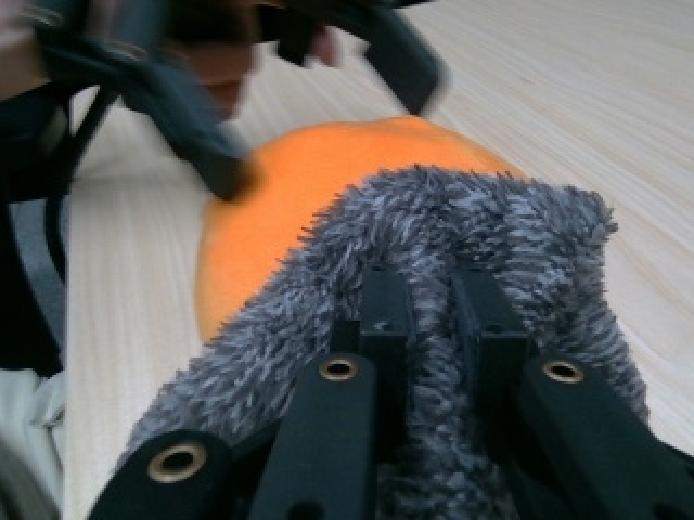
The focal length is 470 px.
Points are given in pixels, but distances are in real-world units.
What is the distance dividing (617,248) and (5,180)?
0.406m

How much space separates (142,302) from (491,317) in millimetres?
211

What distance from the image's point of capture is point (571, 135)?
11.94 inches

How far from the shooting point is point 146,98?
13.2 cm

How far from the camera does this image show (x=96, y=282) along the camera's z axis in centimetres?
25.8

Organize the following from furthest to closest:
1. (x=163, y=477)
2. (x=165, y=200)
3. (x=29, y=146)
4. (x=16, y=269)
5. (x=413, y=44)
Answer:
(x=16, y=269) > (x=29, y=146) > (x=165, y=200) > (x=413, y=44) > (x=163, y=477)

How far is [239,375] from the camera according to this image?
0.085m

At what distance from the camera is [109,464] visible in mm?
182

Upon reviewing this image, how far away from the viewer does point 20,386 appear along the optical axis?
32.9 cm

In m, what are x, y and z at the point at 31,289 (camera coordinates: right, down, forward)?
(-0.275, 0.026, 0.426)

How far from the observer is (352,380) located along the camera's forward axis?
2.60 inches

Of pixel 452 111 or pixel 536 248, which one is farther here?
pixel 452 111

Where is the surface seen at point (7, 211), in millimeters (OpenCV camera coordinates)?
(-260, -37, 376)

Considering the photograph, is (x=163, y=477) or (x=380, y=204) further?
(x=380, y=204)

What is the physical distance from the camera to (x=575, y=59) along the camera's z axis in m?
0.385

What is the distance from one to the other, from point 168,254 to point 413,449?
0.224 metres

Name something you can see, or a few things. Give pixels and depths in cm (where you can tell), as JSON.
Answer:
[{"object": "cloth", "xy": [437, 228], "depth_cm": 10.3}, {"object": "ball", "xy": [274, 196]}]

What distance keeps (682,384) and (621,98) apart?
240 mm
